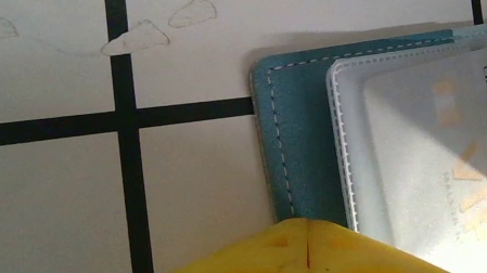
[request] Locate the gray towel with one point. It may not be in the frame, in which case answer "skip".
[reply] skip
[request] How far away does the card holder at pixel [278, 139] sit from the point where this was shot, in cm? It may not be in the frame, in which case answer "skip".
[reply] 10
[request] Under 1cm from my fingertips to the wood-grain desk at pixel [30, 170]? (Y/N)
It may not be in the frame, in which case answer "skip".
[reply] skip
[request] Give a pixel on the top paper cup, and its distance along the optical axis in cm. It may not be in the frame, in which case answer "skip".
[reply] skip
